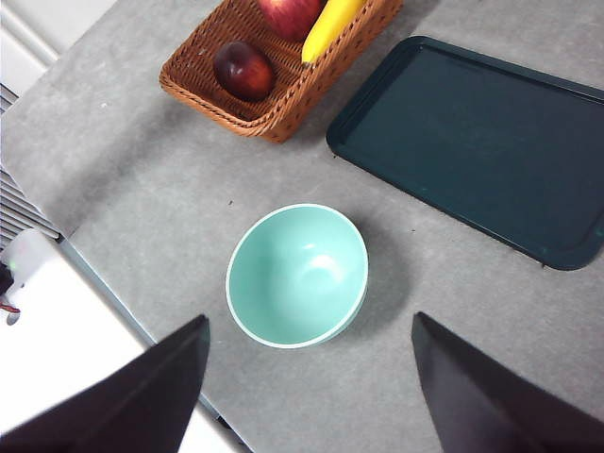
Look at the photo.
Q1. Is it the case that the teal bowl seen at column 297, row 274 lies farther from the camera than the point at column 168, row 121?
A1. no

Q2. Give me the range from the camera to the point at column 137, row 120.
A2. About 57.3 cm.

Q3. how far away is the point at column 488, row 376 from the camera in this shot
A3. Around 8.5 cm.

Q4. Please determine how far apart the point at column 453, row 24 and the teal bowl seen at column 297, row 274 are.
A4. Looks like 32.2 cm.

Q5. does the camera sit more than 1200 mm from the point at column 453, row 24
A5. no

